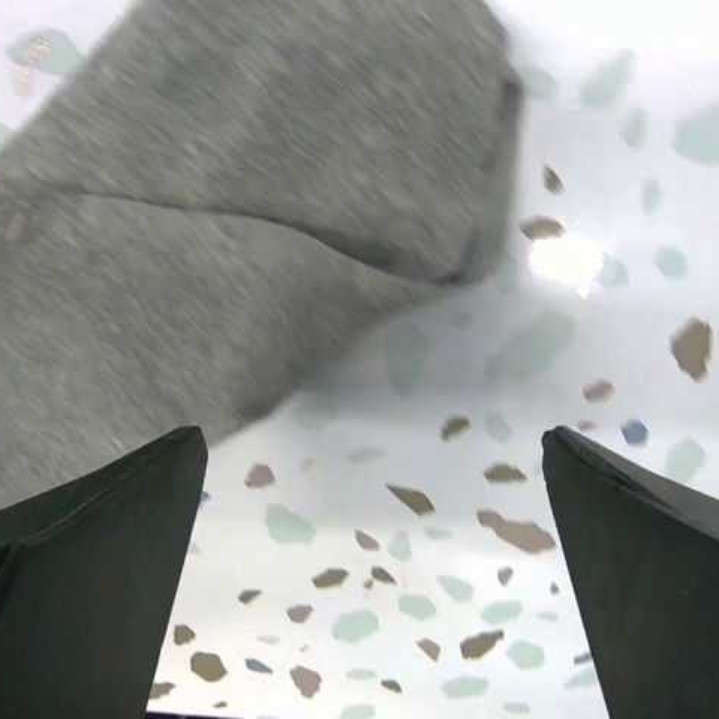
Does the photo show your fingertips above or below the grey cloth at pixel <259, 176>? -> below
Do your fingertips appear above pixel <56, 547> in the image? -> yes
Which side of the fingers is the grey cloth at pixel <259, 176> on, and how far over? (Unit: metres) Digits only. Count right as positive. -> -0.028
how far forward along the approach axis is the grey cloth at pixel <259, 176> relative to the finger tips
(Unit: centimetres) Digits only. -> 4.9
